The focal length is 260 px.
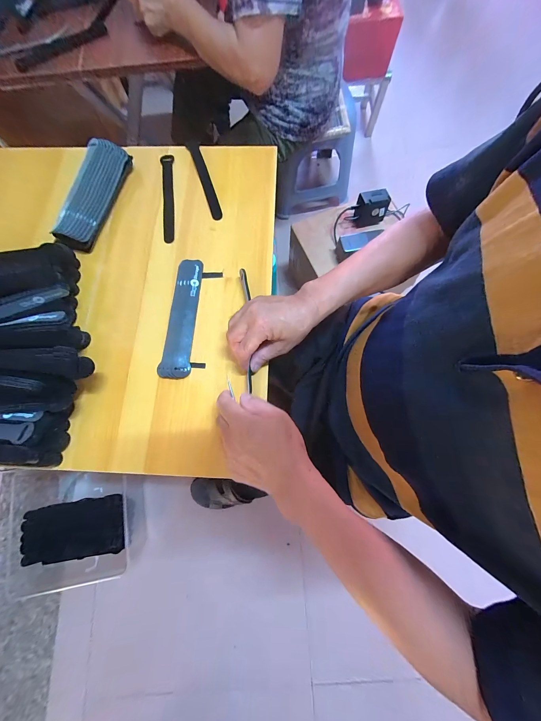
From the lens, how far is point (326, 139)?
78.5cm

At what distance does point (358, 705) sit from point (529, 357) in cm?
208.4

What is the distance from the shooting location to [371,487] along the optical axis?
1.303 feet

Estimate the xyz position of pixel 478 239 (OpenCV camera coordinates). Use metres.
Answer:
(0.177, -0.103, 0.221)

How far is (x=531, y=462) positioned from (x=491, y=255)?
0.15 meters

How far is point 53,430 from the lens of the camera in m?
0.35

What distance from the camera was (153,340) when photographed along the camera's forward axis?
423 millimetres

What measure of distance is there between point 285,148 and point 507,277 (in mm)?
745

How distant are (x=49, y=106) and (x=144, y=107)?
0.77 meters

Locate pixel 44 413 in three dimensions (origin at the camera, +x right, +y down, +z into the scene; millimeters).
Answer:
(-296, 70, 342)

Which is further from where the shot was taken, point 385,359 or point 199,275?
point 199,275

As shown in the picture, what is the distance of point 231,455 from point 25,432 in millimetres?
267

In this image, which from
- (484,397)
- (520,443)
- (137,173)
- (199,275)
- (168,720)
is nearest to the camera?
(520,443)

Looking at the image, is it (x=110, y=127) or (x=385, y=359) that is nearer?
(x=385, y=359)

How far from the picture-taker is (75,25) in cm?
54.8

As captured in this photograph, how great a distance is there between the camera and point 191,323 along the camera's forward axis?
41.5 centimetres

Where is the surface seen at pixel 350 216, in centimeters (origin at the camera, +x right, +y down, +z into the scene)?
(23.1, -41.4, 74.7)

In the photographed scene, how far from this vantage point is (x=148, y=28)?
523 millimetres

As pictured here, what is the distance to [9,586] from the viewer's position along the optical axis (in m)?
0.75

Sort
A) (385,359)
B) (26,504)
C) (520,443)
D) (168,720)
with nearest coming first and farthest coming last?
(520,443)
(385,359)
(168,720)
(26,504)

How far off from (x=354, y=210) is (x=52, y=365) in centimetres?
77.6

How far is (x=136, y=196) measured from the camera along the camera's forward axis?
0.49m

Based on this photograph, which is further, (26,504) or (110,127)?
(26,504)
